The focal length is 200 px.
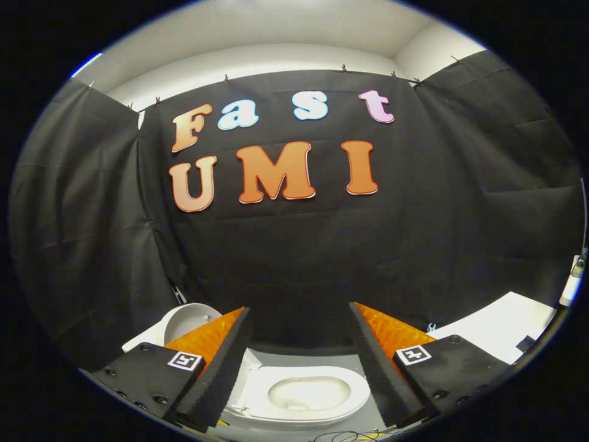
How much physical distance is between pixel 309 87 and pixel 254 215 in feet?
3.12

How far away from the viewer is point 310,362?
110.5 centimetres

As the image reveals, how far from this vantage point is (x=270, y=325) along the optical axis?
41.55 inches

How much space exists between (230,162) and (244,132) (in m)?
0.21

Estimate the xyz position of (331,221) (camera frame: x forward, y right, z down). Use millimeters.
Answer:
(954, 175, 1)

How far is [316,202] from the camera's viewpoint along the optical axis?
95.6cm

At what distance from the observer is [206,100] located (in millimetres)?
1001

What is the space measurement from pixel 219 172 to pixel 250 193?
230 millimetres

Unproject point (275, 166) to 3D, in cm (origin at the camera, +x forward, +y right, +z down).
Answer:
(96.0, -9.3, -31.3)

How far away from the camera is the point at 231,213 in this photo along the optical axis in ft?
3.24

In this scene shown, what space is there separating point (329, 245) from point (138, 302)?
1124 mm

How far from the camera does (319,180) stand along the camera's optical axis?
955mm

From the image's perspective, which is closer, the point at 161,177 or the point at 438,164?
the point at 438,164

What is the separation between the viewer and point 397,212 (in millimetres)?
934

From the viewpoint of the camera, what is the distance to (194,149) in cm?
99.9

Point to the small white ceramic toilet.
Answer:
[304, 396]
